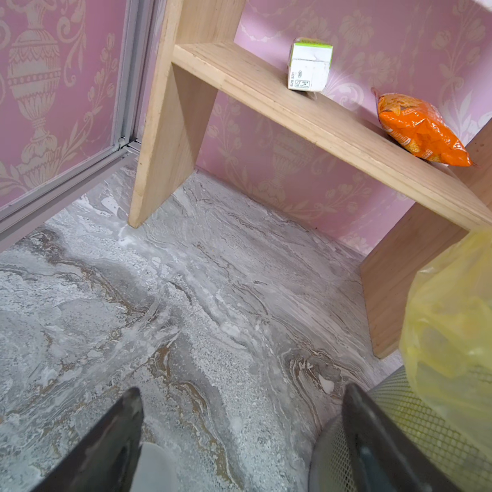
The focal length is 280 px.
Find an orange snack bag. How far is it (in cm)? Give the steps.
Pixel: (412, 121)
Edge pixels: (383, 94), (462, 166)
Apparent span = √((462 - 383)² + (166 - 94)²) = 107 px
Actual span ≈ 13.1 cm
Depth = focal length × actual span / apparent span = 280 × 13.1 / 107 = 34.3 cm
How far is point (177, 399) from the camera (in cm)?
25.1
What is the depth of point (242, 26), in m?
0.454
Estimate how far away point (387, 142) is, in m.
0.356
